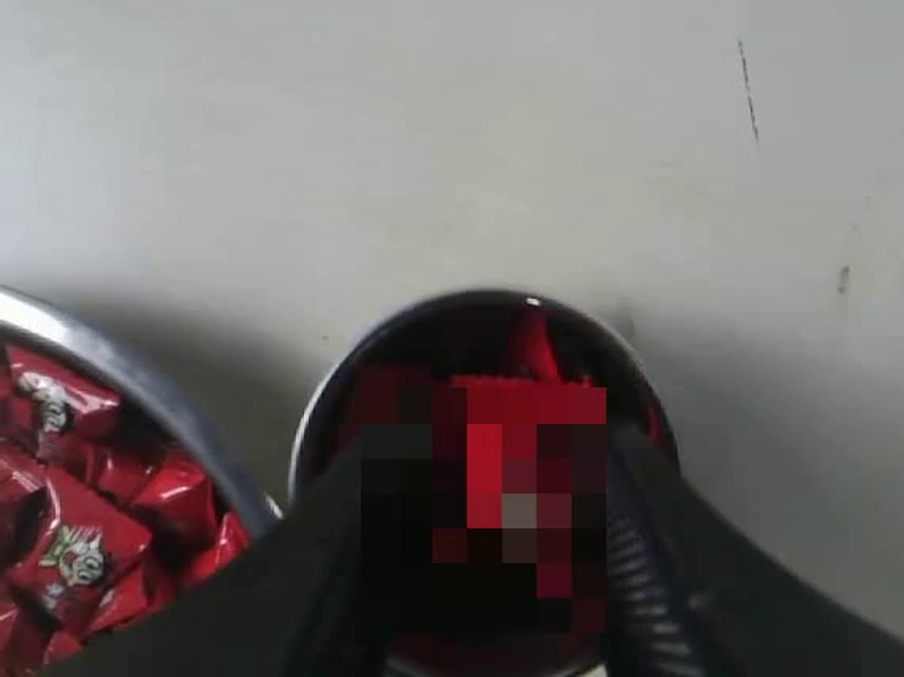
(1) Before grasping the red candy seen at 89,543, should you move the gripper right? Return a boolean.
Solution: False
(2) on the wrist cam picture how far up or down is the red candy seen at 89,543 from where the fingers aim
Give it in cm.
Solution: Just 5.3 cm down.
(3) Give the depth of the red candy seen at 89,543 relative to the camera. Give it in cm.
Solution: Maybe 18.3 cm.
